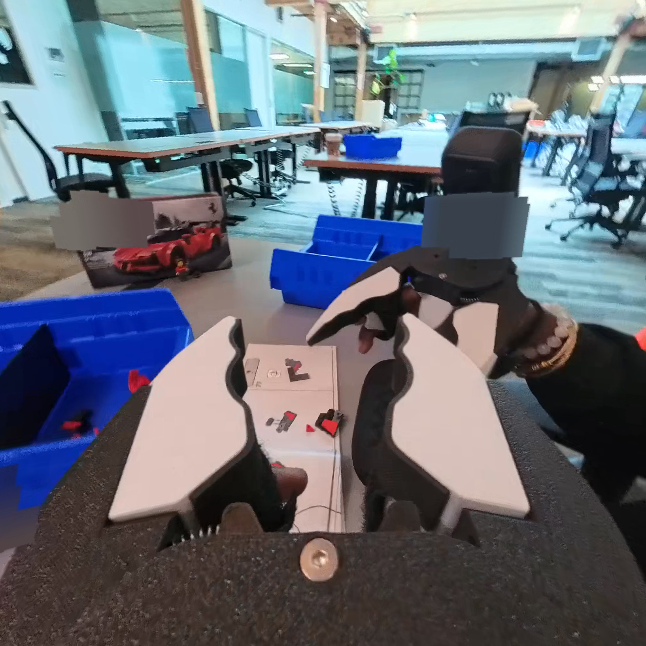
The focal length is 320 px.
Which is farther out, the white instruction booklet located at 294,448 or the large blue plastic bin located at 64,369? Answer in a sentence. Depth comparison of the white instruction booklet located at 294,448 and the large blue plastic bin located at 64,369: the farther is the large blue plastic bin.
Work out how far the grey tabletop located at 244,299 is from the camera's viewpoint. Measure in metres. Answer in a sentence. The scene depth at the grey tabletop located at 244,299 is 0.574 m.
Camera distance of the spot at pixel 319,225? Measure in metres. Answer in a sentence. The range from the camera to the spot at pixel 319,225 is 0.682 m.
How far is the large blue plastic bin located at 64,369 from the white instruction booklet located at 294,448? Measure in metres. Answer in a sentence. The distance separating the large blue plastic bin located at 64,369 and the white instruction booklet located at 294,448 is roughly 0.296 m.
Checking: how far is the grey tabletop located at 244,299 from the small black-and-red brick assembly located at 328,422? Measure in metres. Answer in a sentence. Measured point to point, the grey tabletop located at 244,299 and the small black-and-red brick assembly located at 328,422 are 0.320 m apart.
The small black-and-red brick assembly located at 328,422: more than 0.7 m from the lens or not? Nope
